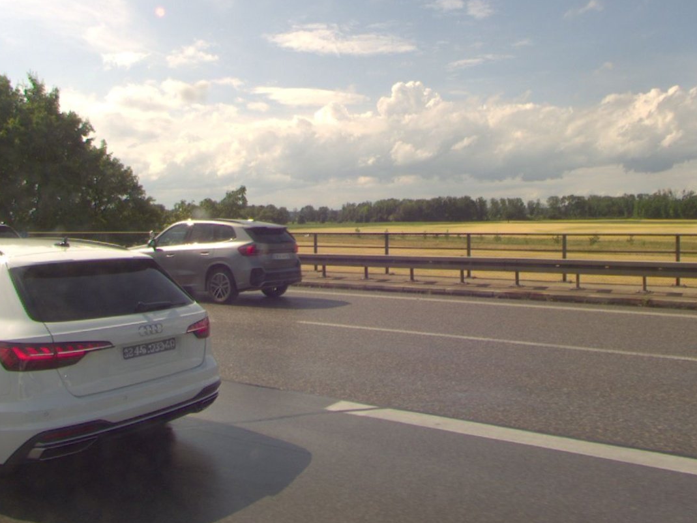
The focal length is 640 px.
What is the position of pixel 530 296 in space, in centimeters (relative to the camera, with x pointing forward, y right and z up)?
(1351, 382, -70)

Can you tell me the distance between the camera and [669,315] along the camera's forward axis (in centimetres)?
1076

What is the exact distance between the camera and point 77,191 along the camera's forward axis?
32179mm

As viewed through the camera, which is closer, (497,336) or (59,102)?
(497,336)

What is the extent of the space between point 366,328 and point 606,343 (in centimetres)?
329

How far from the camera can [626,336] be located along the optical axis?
8828mm

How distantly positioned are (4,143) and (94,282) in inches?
1184

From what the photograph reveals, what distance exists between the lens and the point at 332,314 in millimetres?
11096

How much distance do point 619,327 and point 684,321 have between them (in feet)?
4.43

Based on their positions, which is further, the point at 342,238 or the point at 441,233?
the point at 342,238

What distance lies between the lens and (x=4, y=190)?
104ft

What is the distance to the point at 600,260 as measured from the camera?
14.2 metres

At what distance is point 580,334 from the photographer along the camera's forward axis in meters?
8.98

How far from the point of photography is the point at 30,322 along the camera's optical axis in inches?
143

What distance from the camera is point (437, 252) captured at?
16449 millimetres

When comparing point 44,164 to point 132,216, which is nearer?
point 44,164

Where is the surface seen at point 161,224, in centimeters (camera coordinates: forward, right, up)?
(3414, -998, 190)

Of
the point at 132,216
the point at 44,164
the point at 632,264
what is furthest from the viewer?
the point at 132,216

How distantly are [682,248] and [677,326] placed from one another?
4.66 metres

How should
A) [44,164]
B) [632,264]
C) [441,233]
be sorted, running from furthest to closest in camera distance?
1. [44,164]
2. [441,233]
3. [632,264]

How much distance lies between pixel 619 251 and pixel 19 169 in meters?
29.6

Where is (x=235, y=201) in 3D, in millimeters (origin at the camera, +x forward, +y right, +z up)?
(33357, -5875, 3016)

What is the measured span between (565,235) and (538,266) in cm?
138
